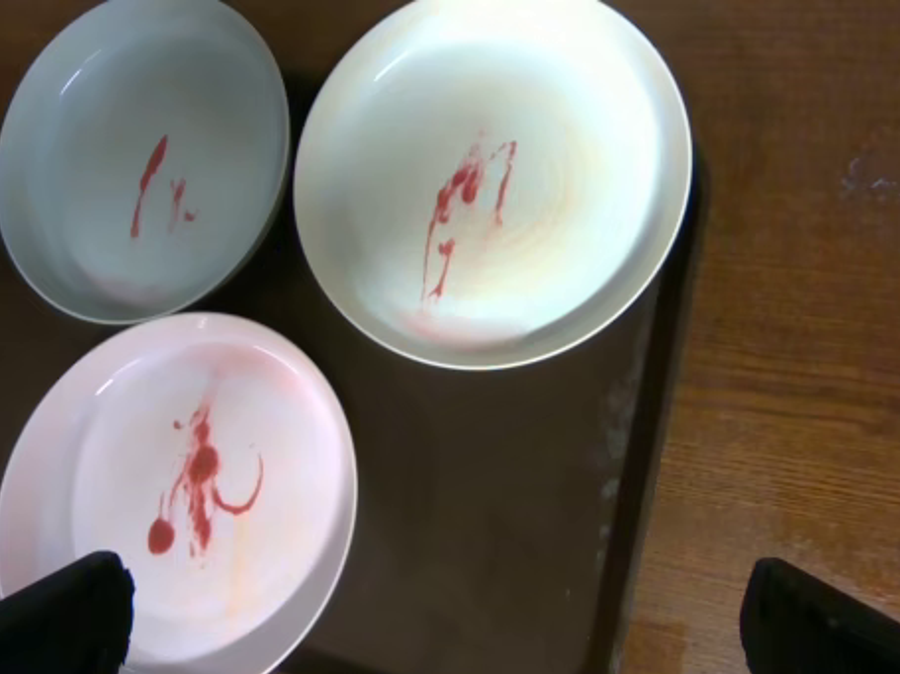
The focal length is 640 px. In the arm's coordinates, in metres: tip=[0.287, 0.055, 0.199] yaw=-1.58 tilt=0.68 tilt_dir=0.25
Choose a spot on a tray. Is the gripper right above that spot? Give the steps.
Tray: at (471, 621)
Going straight down, the gripper lands at: (526, 531)
Error right in the picture: about -0.026 m
Error up in the picture: about -0.040 m
Picture right, in the arm's axes = (cos(yaw), sin(yaw)) = (cos(-1.58), sin(-1.58)) = (-0.009, -1.000)
Picture up, in the arm's axes = (-sin(yaw), cos(yaw)) = (1.000, -0.009)
Move = error right * picture right + error up * picture up = -0.026 * (-0.009, -1.000) + (-0.040) * (1.000, -0.009) = (-0.040, 0.026) m
New position = tip + move = (0.287, 0.055) + (-0.040, 0.026) = (0.247, 0.081) m
Length of the move = sqrt((-0.040)^2 + 0.026^2) = 0.048 m
Lined up (within 0.02 m)? 0.048 >= 0.02, so no
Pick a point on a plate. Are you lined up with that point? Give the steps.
Plate: at (182, 465)
Going straight down, the gripper lands at: (526, 531)
Error right in the picture: about -0.171 m
Error up in the picture: about 0.029 m
Picture right, in the arm's axes = (cos(yaw), sin(yaw)) = (cos(-1.58), sin(-1.58)) = (-0.009, -1.000)
Picture up, in the arm's axes = (-sin(yaw), cos(yaw)) = (1.000, -0.009)
Move = error right * picture right + error up * picture up = -0.171 * (-0.009, -1.000) + 0.029 * (1.000, -0.009) = (0.031, 0.171) m
New position = tip + move = (0.287, 0.055) + (0.031, 0.171) = (0.318, 0.226) m
Length of the move = sqrt(0.031^2 + 0.171^2) = 0.174 m
Lined up (within 0.02 m)? 0.174 >= 0.02, so no
